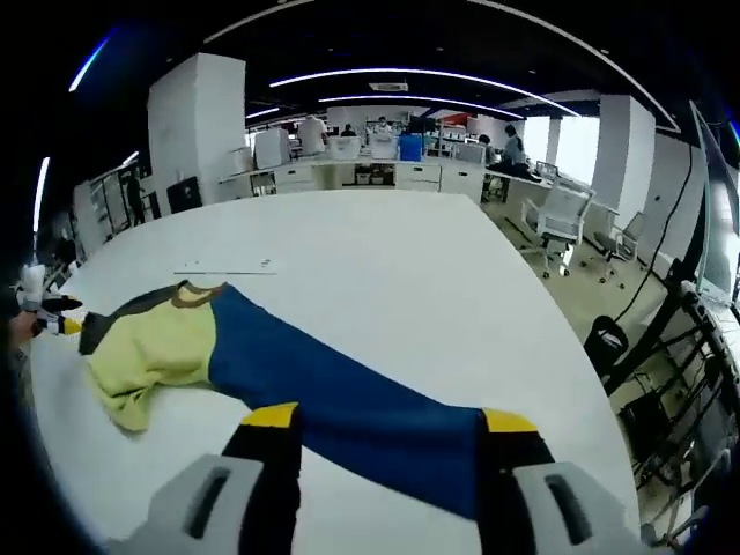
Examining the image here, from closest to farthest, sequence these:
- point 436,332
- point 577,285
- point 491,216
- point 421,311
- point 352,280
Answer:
point 436,332 → point 421,311 → point 352,280 → point 577,285 → point 491,216

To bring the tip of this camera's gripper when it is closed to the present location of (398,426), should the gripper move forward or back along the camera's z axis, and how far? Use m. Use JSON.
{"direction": "forward", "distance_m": 0.045}

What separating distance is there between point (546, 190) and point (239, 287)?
8.581 feet

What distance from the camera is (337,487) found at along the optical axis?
13.8cm

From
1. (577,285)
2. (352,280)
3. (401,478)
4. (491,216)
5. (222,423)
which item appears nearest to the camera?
(401,478)

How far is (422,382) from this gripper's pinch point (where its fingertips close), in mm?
100

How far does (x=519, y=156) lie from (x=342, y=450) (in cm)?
456.6

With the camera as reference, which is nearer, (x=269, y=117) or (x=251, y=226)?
(x=251, y=226)

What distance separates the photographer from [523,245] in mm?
2348

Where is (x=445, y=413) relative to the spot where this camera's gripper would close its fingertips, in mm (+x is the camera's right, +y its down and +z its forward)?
(41, 44, 57)

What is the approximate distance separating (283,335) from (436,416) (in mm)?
185

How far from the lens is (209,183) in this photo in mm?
2005

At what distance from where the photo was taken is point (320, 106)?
15.675 ft

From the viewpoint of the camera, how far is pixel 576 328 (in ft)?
4.597

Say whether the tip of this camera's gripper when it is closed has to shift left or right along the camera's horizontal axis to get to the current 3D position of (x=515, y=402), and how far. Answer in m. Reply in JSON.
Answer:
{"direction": "right", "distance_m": 0.114}

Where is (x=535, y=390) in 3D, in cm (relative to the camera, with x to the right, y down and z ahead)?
(15.6, 9.7, 20.1)

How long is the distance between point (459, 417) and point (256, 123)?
7.507m

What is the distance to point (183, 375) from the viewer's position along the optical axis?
0.628 feet

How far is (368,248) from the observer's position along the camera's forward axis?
1.472ft

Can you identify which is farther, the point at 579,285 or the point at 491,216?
the point at 491,216

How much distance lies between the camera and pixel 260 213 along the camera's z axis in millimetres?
676

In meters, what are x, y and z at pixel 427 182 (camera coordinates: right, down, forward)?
(0.384, -1.003, 1.961)

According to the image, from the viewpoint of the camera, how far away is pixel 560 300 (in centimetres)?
167.3

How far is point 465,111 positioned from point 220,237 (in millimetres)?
6763

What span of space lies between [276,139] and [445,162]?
5.444 feet

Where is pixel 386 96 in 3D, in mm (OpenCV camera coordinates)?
(75, -5024, 4622)

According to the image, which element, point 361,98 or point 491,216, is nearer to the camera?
point 491,216
